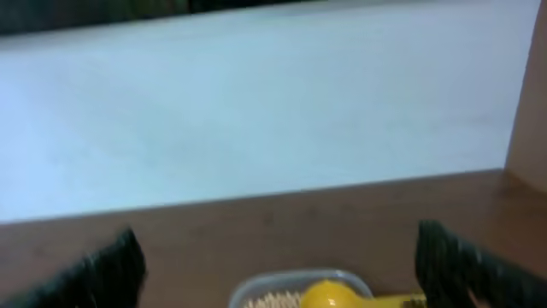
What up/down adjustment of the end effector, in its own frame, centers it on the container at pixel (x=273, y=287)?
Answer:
down 21.4 cm
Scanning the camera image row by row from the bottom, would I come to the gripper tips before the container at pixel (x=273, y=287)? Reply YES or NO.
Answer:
NO
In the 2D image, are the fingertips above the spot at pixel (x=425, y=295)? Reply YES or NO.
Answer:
YES
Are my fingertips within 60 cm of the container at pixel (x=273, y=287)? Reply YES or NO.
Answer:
YES
